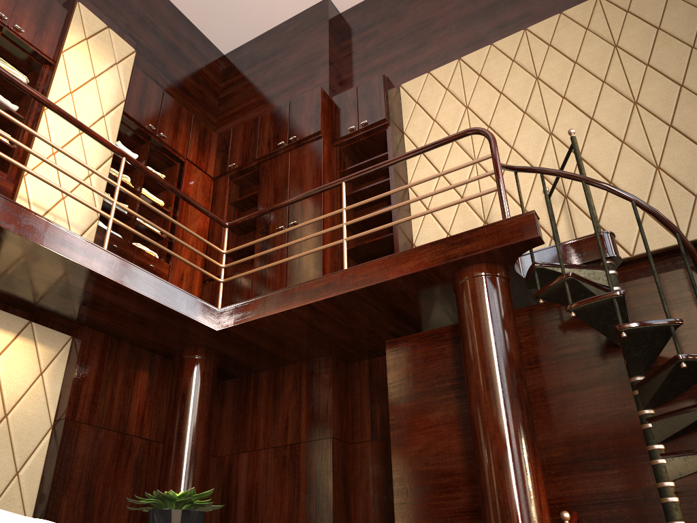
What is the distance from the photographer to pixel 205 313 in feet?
13.2

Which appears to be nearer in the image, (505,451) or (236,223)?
(505,451)

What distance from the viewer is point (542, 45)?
4994mm

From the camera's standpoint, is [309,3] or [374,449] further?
[309,3]

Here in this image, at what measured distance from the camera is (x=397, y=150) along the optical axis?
514 cm

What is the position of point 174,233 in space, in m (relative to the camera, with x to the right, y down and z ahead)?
(-1.49, -0.24, 5.17)

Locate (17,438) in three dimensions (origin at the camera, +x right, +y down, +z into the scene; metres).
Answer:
(-1.90, 1.01, 3.46)

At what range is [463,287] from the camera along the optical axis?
11.0ft

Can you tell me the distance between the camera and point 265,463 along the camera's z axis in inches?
173

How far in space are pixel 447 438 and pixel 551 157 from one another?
2277 millimetres

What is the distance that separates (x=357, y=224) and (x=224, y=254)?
1.18 meters

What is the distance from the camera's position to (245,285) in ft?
16.4

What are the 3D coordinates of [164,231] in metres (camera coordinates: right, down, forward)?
(-1.21, -0.19, 3.95)

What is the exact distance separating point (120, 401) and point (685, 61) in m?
4.54

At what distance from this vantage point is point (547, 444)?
3.12m

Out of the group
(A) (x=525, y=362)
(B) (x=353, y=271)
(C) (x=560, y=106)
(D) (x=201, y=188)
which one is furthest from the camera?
(D) (x=201, y=188)

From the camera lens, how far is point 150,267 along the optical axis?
480 cm

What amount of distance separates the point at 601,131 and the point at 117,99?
3769mm

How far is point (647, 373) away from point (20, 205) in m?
3.26

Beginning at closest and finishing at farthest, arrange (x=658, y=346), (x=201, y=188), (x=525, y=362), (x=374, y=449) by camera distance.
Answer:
(x=658, y=346) < (x=525, y=362) < (x=374, y=449) < (x=201, y=188)

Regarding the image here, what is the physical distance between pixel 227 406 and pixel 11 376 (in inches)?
67.1

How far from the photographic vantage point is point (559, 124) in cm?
458

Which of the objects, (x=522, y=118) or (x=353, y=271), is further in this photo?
(x=522, y=118)
